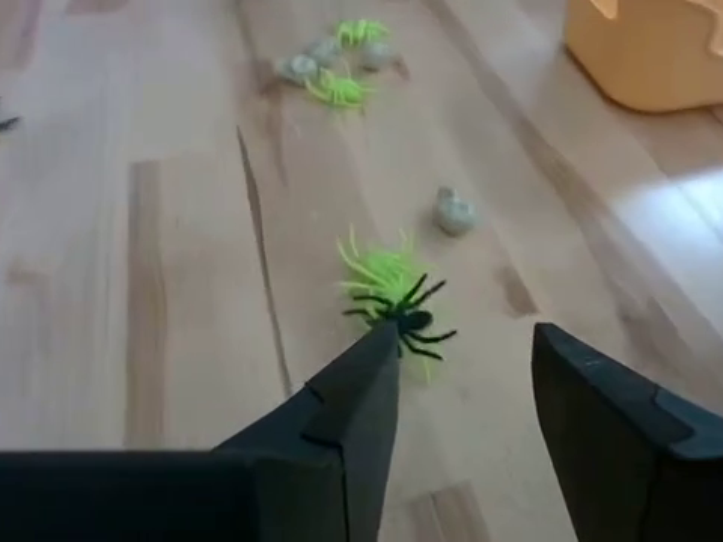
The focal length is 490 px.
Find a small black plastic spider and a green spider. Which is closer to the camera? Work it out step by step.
Small black plastic spider: at (413, 318), depth ≈ 15.9 cm
Green spider: at (363, 30), depth ≈ 26.4 cm
Depths: 15.9 < 26.4
Closer to the camera: small black plastic spider
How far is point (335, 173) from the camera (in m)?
0.20
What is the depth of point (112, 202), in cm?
18.3
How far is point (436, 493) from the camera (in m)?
0.13
